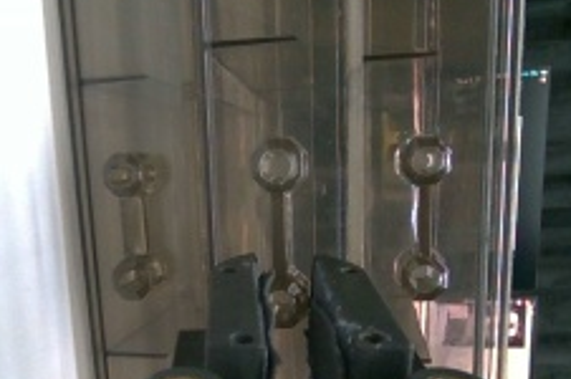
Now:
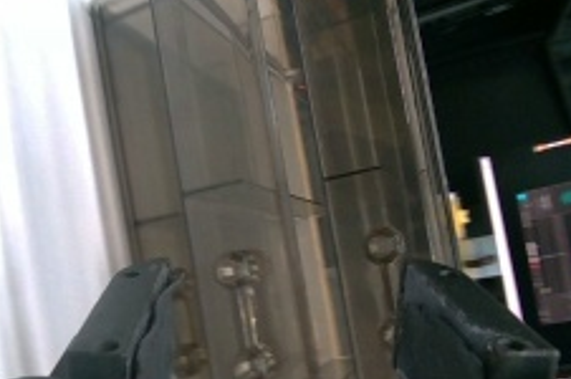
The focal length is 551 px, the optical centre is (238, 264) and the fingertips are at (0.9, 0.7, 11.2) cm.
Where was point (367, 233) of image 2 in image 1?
[410, 140]
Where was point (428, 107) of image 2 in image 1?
out of view
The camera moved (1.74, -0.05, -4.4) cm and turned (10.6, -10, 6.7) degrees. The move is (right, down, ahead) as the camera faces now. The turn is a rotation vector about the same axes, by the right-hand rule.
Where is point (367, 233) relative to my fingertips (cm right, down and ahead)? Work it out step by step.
In image 1: (410, 140)
Lens distortion: small
Corrected for the turn = (410, 140) rotated by (-10.6, 10, -6.7) degrees = (505, 213)
Disparity in x = 505 - 367 = 138 px
Pixels from centre = 505 - 238 = 267 px
Depth = (focal length * move right - pixels from centre * move ahead) / disparity = (551 * 1.74 - 267 * (-4.4)) / 138 = (958.74 - (-1174.8)) / 138 = 2133.54 / 138 = 15.5 cm
Right of the camera = (x - centre x) * depth / focal length = (367 - 238) * 15.5 / 551 = 3.6 cm
Down from the camera = (y - centre y) * depth / focal length = (233 - 264) * 15.5 / 551 = -0.9 cm
Offset = (right, down, depth) - fingertips = (3.6, -0.9, 15.5) - (0.9, 0.7, 11.2) = (2.7, -1.6, 4.3) cm
Between the fingers? no
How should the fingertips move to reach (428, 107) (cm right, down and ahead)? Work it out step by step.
In image 1: out of view, so can't triangulate
Depth by eye ~ 15.5 cm
Right of the camera = (x - centre x) * depth / focal length = (428 - 238) * 15.5 / 551 = 5.3 cm
Down from the camera = (y - centre y) * depth / focal length = (107 - 264) * 15.5 / 551 = -4.4 cm
Offset = (right, down, depth) - fingertips = (5.3, -4.4, 15.5) - (0.9, 0.7, 11.2) = (4.4, -5.1, 4.3) cm
Between the fingers? no
